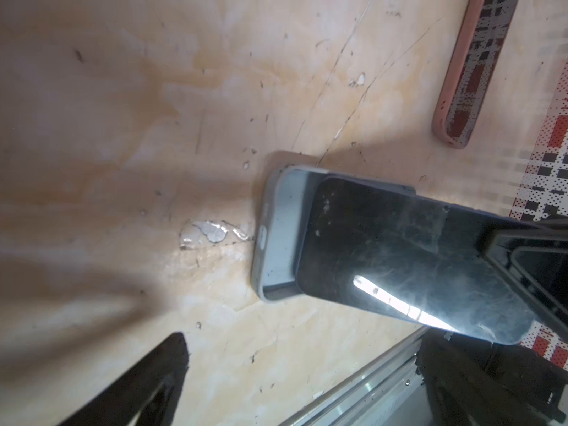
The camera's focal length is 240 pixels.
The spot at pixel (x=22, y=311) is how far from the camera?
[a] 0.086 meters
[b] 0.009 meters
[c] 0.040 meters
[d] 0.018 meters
[a]
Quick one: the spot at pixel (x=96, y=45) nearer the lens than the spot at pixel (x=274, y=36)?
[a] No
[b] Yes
[b]
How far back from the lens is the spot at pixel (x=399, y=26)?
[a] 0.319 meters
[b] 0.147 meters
[b]
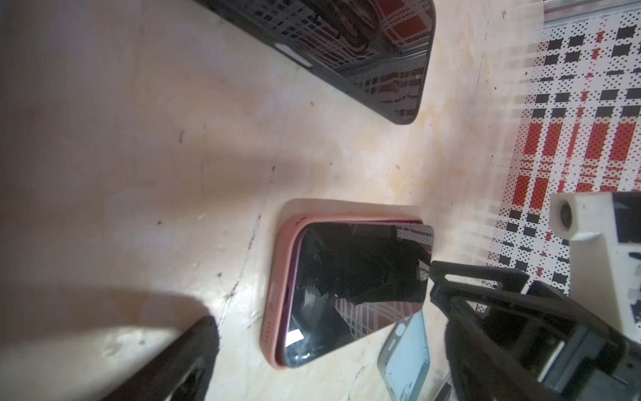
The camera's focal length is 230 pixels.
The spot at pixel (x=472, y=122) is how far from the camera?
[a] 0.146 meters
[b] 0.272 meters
[b]
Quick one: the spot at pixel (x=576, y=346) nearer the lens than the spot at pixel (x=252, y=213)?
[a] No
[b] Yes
[a]
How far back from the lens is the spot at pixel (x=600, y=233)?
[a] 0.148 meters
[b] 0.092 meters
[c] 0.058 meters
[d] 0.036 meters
[a]
